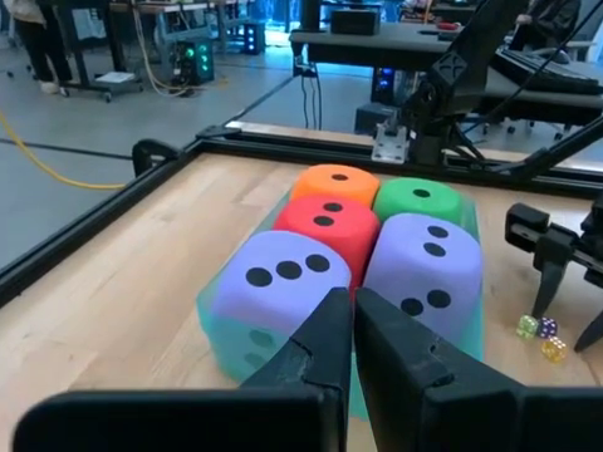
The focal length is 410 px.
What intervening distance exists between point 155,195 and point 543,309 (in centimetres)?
47.0

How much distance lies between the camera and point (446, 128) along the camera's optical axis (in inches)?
23.84

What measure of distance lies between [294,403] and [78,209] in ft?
8.07

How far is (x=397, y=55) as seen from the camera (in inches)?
37.95

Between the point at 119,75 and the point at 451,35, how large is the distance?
13.661 feet

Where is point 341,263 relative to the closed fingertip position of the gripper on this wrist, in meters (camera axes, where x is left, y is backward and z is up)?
(-0.015, -0.180, -0.006)

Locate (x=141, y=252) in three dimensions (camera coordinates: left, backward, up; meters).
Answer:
(0.169, -0.433, -0.029)

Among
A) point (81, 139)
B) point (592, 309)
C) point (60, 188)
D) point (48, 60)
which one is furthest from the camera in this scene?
point (48, 60)

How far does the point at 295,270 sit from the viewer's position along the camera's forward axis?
273 mm

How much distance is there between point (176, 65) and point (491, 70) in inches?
163.36

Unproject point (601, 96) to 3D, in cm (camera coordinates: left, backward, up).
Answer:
(-62.9, -83.2, 27.3)

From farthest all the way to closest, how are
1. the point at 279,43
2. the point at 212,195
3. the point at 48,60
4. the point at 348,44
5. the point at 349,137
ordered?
the point at 279,43 → the point at 48,60 → the point at 348,44 → the point at 349,137 → the point at 212,195

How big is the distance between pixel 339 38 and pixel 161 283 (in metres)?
0.83

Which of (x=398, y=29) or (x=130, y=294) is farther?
(x=398, y=29)

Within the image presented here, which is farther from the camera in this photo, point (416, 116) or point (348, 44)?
point (348, 44)

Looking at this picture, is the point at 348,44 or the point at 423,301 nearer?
the point at 423,301

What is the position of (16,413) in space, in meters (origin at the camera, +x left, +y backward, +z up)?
(0.187, -0.269, -0.124)

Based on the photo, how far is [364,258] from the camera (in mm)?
325

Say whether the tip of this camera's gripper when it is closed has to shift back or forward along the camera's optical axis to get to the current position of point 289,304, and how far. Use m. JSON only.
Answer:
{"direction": "forward", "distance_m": 0.145}

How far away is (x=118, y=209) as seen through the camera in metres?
0.49

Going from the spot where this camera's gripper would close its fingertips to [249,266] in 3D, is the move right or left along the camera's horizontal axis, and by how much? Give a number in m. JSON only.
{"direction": "left", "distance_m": 0.047}

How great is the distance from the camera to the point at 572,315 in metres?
0.36

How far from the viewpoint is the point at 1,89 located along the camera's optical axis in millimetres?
4371

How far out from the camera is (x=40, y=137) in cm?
315.0

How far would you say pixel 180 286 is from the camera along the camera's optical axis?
38.8 centimetres

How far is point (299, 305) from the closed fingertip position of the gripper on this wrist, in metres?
0.15
